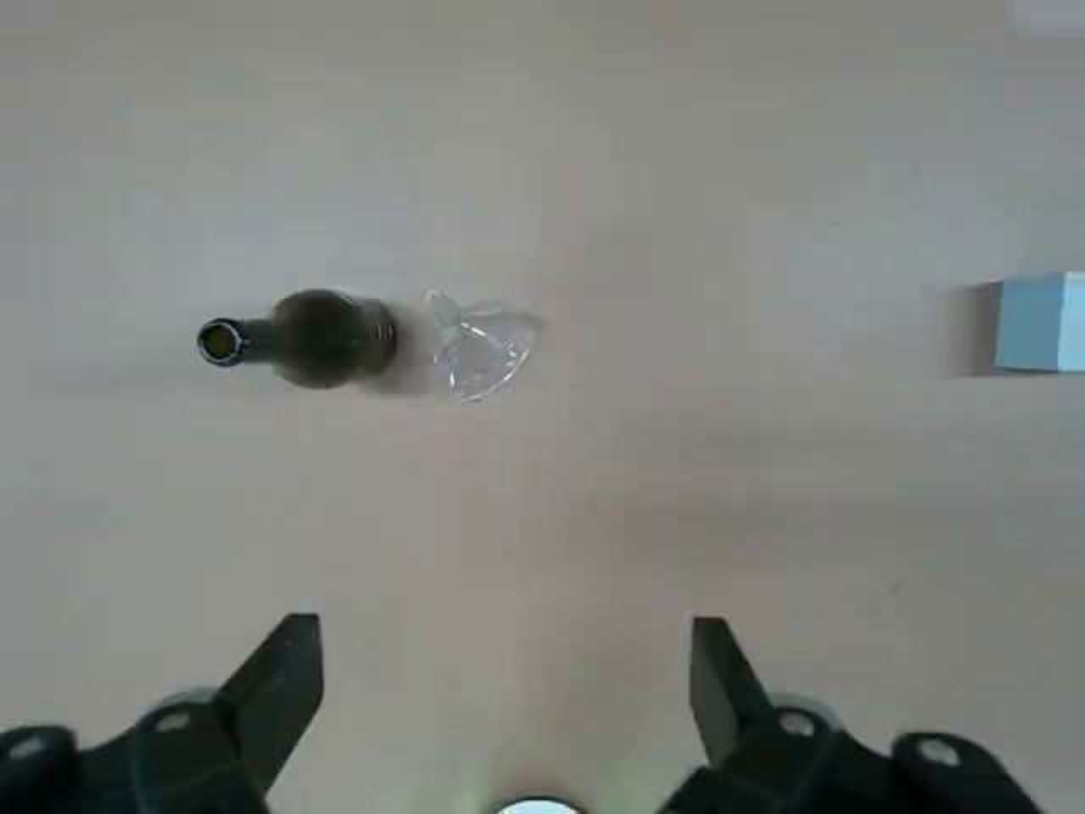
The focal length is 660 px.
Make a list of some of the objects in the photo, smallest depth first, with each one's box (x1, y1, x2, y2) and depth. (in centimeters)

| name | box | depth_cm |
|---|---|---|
| dark glass bottle | [198, 290, 397, 388] | 50.6 |
| light blue box | [995, 271, 1085, 371] | 62.7 |
| clear plastic wrapper | [427, 292, 541, 402] | 68.7 |

